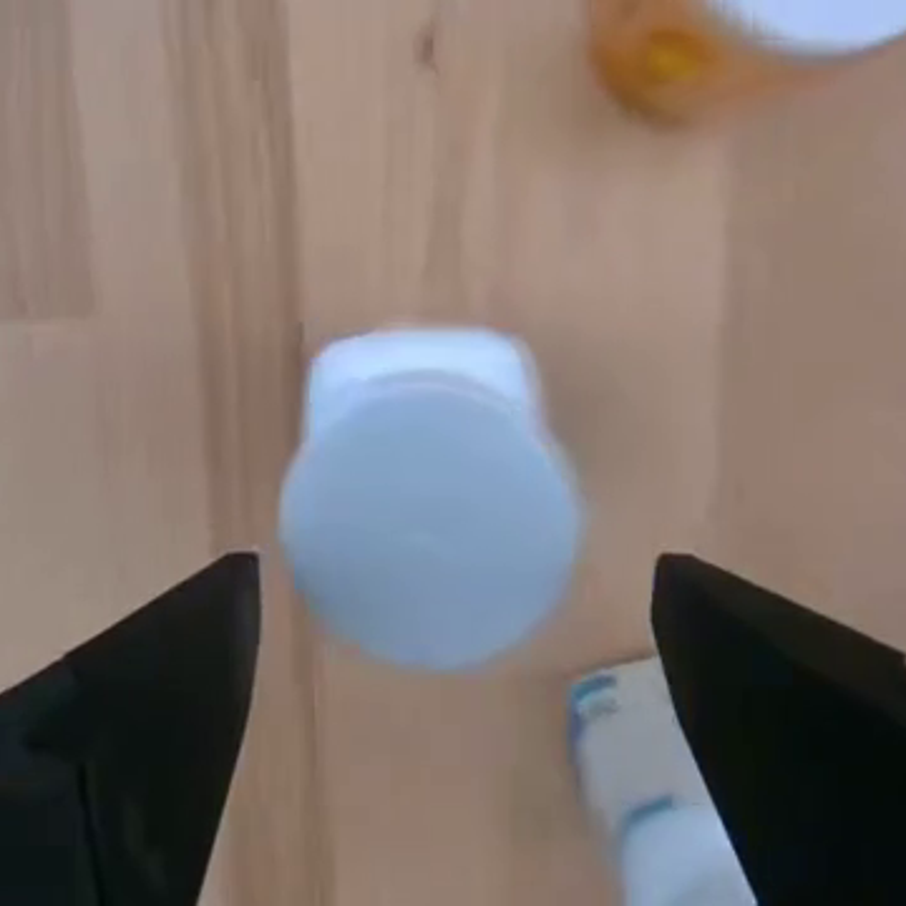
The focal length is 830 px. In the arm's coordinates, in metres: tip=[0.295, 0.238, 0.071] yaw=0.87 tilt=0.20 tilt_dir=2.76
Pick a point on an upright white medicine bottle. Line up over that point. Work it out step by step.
Upright white medicine bottle: at (429, 534)
Spot straight below the gripper: (465, 597)
Gap right in the image ≈ -0.005 m
Gap up in the image ≈ 0.009 m
Image right, in the arm's axes = (cos(yaw), sin(yaw)) = (cos(0.87), sin(0.87)) = (0.645, 0.764)
Image up, in the arm's axes = (-sin(yaw), cos(yaw)) = (-0.764, 0.645)
Move = gap right * image right + gap up * image up = -0.005 * (0.645, 0.764) + 0.009 * (-0.764, 0.645) = (-0.010, 0.002) m
Goal = tip + move = (0.295, 0.238) + (-0.010, 0.002) = (0.285, 0.240) m
Length of the move = sqrt((-0.010)^2 + 0.002^2) = 0.010 m
Lined up before moving (within 0.02 m)? 0.010 < 0.02, so yes
